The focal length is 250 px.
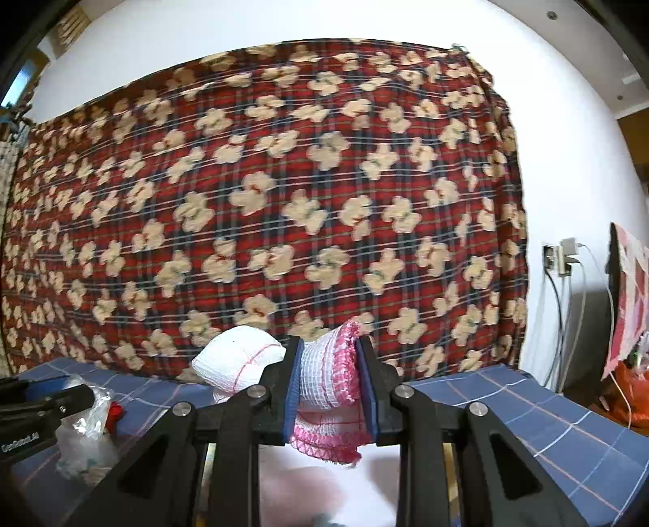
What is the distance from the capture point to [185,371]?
0.408m

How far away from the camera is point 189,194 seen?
37.6 centimetres

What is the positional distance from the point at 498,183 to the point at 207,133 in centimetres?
65.2

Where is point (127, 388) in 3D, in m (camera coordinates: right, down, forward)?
(-0.394, 0.216, 0.337)

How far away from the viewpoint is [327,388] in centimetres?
9.3

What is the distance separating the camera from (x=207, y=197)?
0.381 metres

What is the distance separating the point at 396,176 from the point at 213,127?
15.10 inches

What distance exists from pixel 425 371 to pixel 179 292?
1.649ft

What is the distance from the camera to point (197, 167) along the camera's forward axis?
15.02 inches

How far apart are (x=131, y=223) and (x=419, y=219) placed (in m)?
0.561

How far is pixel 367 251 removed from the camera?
1.458 feet

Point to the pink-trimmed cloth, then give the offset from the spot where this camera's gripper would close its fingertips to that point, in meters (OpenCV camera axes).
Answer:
(328,381), offset (-0.001, 0.004, -0.036)

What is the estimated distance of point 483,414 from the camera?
2.28 inches

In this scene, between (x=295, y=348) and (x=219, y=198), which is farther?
(x=219, y=198)

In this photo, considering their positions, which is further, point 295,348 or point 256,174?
point 256,174

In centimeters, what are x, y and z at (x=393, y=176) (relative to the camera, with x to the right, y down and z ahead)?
(12.8, -19.8, 44.1)

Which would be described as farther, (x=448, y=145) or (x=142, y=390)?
(x=448, y=145)

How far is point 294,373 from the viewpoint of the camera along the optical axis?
3.60 inches
